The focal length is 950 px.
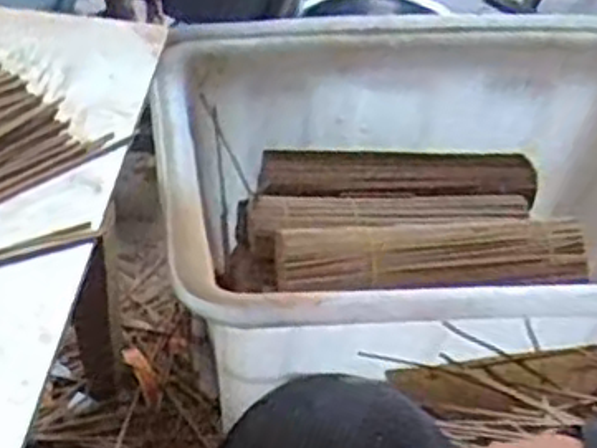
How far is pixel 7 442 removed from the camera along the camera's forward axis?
49.6 centimetres

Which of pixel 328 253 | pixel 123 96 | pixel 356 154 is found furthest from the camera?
pixel 356 154

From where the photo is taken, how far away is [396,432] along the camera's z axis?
1.825 ft

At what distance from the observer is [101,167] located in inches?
26.91

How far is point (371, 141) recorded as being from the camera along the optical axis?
1.122 m

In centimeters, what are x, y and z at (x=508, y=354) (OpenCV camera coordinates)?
(17.3, 11.1, 83.7)

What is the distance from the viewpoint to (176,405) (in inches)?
40.94

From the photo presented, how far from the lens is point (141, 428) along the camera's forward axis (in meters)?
1.023

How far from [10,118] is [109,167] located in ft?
0.273

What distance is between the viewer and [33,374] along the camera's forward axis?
526 mm

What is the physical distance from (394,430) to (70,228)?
25.3 cm

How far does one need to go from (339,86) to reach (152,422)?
0.421m

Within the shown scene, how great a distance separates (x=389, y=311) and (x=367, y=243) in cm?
22.2

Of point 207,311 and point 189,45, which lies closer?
point 207,311

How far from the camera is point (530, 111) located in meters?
1.116

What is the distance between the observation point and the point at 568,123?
44.38 inches

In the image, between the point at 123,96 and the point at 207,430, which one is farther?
the point at 207,430

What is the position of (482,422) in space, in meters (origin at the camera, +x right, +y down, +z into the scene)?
(0.144, 0.159, 0.785)

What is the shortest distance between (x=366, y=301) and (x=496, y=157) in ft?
1.367

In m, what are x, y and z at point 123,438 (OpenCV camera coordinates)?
(-0.190, 0.235, 1.009)

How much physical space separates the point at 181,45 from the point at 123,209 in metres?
0.288

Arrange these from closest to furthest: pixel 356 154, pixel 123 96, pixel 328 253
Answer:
pixel 123 96
pixel 328 253
pixel 356 154

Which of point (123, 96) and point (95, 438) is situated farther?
point (95, 438)
